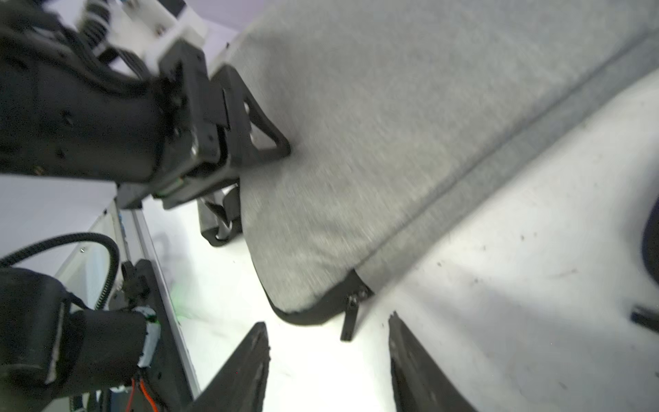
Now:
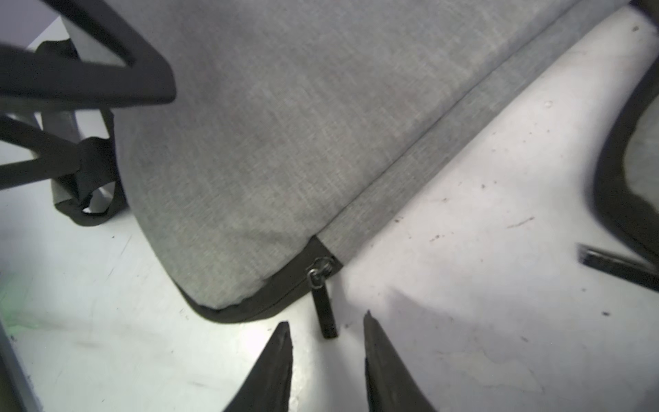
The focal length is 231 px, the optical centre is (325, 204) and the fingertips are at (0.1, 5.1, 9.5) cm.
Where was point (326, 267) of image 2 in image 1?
[362, 294]
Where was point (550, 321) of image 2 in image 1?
[592, 373]
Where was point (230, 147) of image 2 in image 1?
[304, 205]
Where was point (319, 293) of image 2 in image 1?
[350, 312]
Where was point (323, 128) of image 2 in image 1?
[360, 194]
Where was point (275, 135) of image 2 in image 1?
[331, 199]
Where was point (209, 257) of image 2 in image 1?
[284, 274]
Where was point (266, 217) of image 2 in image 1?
[321, 251]
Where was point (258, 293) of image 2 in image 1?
[311, 305]
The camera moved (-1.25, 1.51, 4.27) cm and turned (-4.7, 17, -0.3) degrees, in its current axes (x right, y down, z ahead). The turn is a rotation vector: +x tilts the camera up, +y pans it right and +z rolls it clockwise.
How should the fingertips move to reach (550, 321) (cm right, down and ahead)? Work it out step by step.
Match in image 1: (592, 373)
Lens distortion: small
Corrected for the turn = (592, 373) rotated by (4.7, -17, 0.3) degrees = (462, 314)
Shift in x = 462 − 550 = -88 px
Pixels from centre = 462 − 325 = 137 px
Depth = (focal length × move right − pixels from centre × move ahead) ÷ shift = (231 × (-1.25) − 137 × 4.27) ÷ (-88) = (-288.75 − 584.99) ÷ (-88) = -873.74 ÷ (-88) = 9.9 cm
Right of the camera ≈ 9.7 cm
Down from the camera ≈ 4.7 cm
From the fingertips = (right, down, depth) − fingertips = (9.7, 4.7, 9.9) − (0.1, 5.1, 9.5) = (9.6, -0.4, 0.4) cm
Between the fingers? no
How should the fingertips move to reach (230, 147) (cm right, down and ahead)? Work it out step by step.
Match in image 1: (304, 205)
Lens distortion: small, but non-square pixels can throw off triangulation
Depth by eye ≈ 11.4 cm
Right of the camera ≈ -4.7 cm
Down from the camera ≈ -2.6 cm
From the fingertips = (right, down, depth) − fingertips = (-4.7, -2.6, 11.4) − (0.1, 5.1, 9.5) = (-4.8, -7.7, 1.9) cm
Between the fingers? no
